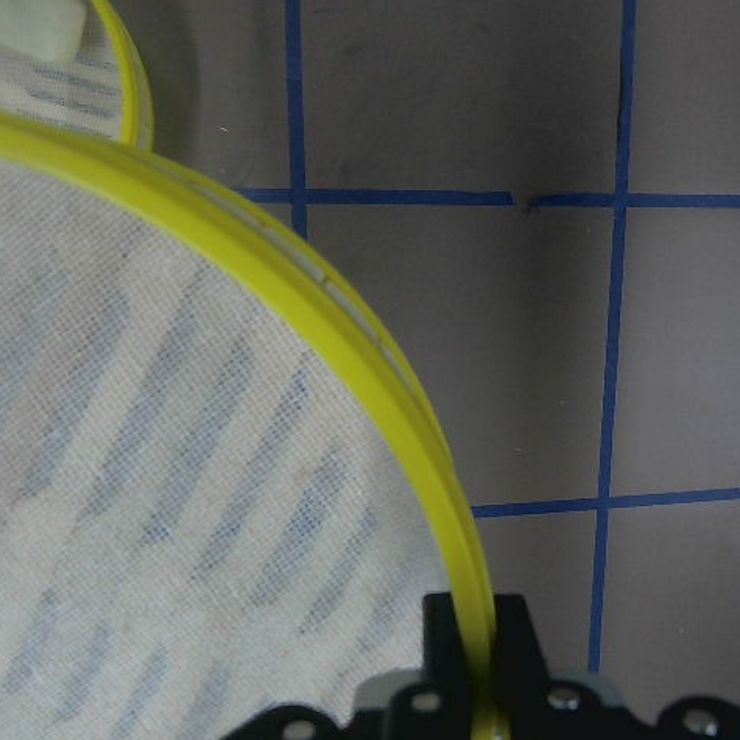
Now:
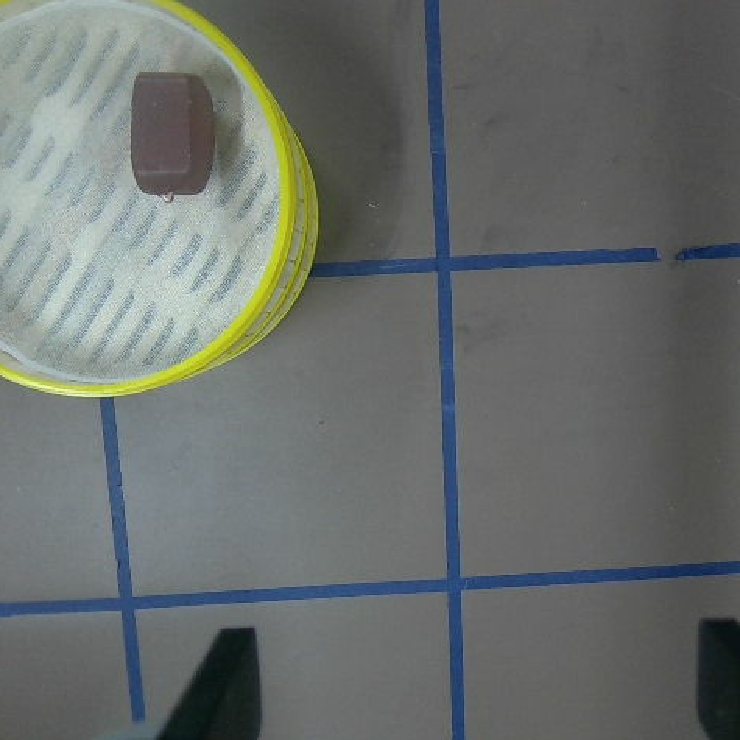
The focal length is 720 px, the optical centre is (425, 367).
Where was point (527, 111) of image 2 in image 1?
[387, 43]
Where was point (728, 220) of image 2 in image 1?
[579, 169]
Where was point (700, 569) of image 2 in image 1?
[543, 507]
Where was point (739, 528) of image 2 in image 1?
[580, 468]
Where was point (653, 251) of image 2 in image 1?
[507, 196]
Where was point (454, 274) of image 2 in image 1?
[309, 208]
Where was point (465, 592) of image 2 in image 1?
hidden
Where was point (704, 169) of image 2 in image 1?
[559, 116]
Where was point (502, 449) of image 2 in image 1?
hidden
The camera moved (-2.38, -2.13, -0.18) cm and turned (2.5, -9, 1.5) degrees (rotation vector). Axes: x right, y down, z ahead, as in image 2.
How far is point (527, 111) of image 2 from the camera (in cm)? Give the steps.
Match in image 1: (387, 43)
Lens distortion: small
With the camera's turn undone = (387, 43) rotated by (-2.5, 9, -1.5) degrees = (492, 79)
Shift in x = 492 - 527 = -35 px
Pixels from centre = 492 - 425 = 67 px
Depth = (focal length · move right - pixels from centre · move ahead) / shift = (720 · (-2.38) - 67 · (-0.18)) / (-35) = (-1713.6 - (-12.06)) / (-35) = -1701.54 / (-35) = 48.6 cm
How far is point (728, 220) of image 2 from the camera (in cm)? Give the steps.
Match in image 1: (579, 169)
Lens distortion: small
With the camera's turn undone = (579, 169) rotated by (-2.5, 9, -1.5) degrees = (695, 188)
Shift in x = 695 - 728 = -33 px
Pixels from centre = 695 - 425 = 270 px
Depth = (focal length · move right - pixels from centre · move ahead) / shift = (720 · (-2.38) - 270 · (-0.18)) / (-33) = (-1713.6 - (-48.6)) / (-33) = -1665 / (-33) = 50.5 cm
